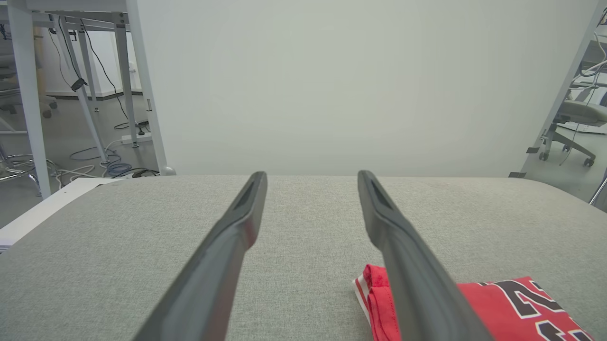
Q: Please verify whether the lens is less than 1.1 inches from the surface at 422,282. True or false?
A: false
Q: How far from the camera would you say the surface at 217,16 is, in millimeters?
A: Close to 564 millimeters.
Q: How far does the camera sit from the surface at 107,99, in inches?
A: Maybe 98.9 inches.
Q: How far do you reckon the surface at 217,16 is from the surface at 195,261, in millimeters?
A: Somewhere around 660 millimeters.
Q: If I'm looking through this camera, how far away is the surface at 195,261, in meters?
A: About 0.063 meters from the camera.
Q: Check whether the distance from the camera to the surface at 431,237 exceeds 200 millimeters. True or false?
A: true
